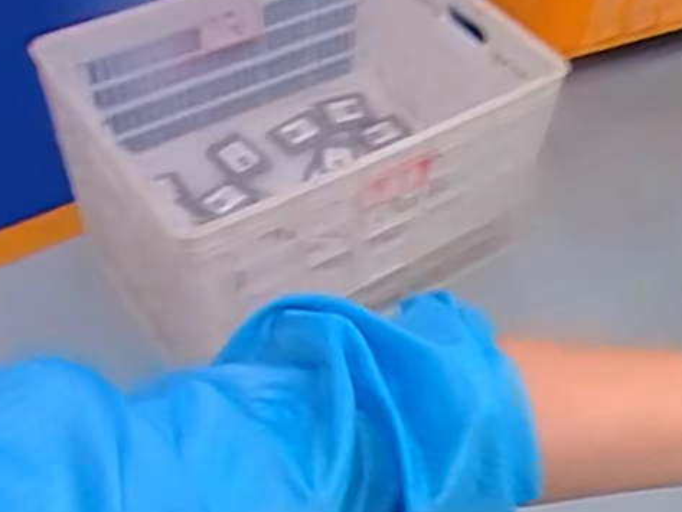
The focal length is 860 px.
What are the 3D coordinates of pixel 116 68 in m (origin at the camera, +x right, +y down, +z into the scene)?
(-0.322, -0.269, 1.231)

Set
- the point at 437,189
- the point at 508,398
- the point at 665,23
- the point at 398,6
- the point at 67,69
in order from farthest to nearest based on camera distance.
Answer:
the point at 665,23, the point at 398,6, the point at 437,189, the point at 67,69, the point at 508,398

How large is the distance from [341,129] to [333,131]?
15mm

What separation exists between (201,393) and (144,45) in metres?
0.975

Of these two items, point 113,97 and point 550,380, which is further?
point 113,97

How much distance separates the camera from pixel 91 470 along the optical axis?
26.7 centimetres

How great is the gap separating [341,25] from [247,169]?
1.027 feet

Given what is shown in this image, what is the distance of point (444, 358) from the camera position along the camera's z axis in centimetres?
36.4

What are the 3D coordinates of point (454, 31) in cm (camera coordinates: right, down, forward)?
(20.4, -40.3, 151.5)

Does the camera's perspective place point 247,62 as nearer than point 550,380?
No

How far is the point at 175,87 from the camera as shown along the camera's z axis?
1324 mm

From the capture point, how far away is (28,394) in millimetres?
271

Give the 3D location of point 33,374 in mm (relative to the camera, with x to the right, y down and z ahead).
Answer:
(-98, 38, 279)

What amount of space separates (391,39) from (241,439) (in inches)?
52.26

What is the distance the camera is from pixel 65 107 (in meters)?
1.186

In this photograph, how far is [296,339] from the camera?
39.3 cm

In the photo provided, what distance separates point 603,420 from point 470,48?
4.009 feet

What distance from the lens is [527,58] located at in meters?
1.424

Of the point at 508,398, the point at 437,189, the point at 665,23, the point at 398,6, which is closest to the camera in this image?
the point at 508,398

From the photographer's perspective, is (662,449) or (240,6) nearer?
(662,449)

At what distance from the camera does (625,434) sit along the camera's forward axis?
14.61 inches

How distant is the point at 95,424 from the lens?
27.6 centimetres

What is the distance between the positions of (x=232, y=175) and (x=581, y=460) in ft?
3.868
